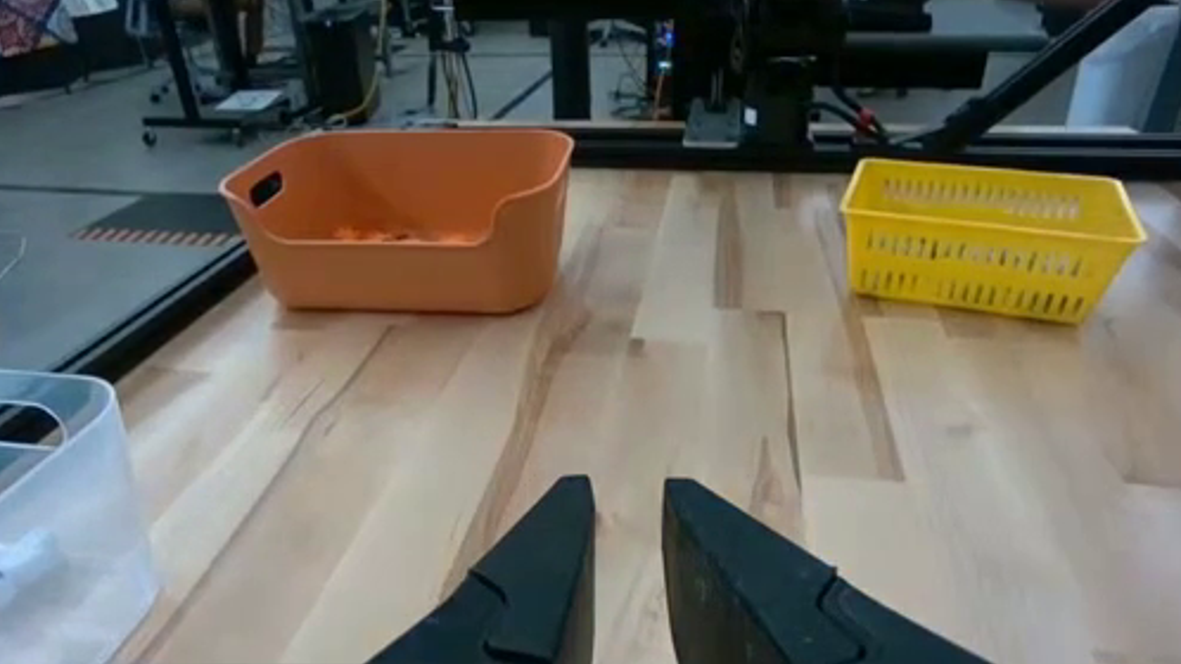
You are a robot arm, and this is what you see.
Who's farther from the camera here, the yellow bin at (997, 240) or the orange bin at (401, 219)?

the orange bin

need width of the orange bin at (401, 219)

0.189 metres

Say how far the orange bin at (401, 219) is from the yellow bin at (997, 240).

0.388 metres

